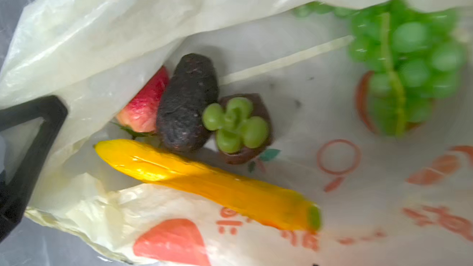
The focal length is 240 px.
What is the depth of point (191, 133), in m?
0.202
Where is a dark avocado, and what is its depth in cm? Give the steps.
Position in the image: (190, 92)
Endpoints: (178, 151), (198, 54)
Apparent size = sqrt((198 - 178)**2 + (151 - 54)**2) = 99 px
True size ~ 8.3 cm
Distance = focal length * true size / apparent size = 240 * 8.3 / 99 = 20.1 cm
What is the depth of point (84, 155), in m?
0.208
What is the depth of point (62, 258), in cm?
27.0
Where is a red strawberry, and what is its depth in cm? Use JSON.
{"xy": [137, 115], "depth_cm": 21.6}
